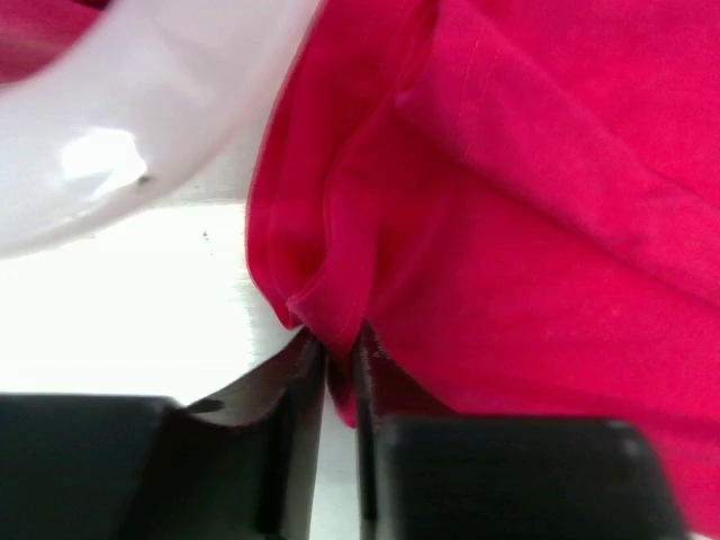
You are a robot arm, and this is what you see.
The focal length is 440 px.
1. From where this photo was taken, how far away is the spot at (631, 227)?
About 14.7 cm
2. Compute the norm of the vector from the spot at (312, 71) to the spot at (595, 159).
About 9.5 cm
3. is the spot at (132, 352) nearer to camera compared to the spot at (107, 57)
No
